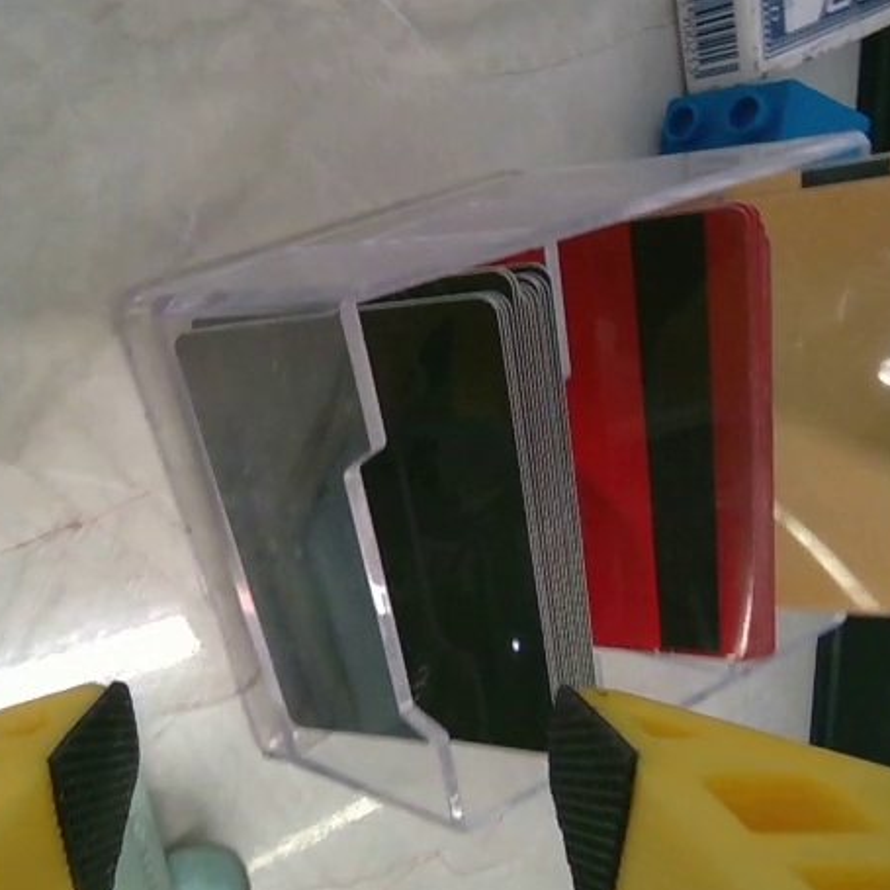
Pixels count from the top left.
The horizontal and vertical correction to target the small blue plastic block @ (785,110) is 10 centimetres to the right and 6 centimetres up.
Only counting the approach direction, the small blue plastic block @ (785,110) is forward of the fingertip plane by 12 centimetres.
